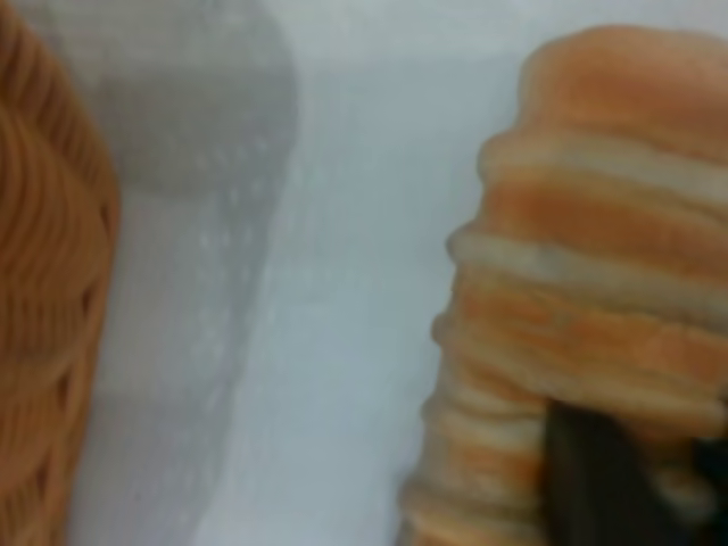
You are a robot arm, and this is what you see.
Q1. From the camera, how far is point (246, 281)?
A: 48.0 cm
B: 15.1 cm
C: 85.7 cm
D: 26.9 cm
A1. B

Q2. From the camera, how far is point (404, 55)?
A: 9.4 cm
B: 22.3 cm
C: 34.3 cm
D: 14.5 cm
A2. D

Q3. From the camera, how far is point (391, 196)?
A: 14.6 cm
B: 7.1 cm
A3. A

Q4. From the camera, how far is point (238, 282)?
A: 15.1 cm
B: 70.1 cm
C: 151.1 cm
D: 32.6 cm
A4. A

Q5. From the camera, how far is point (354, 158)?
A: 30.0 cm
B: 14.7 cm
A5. B

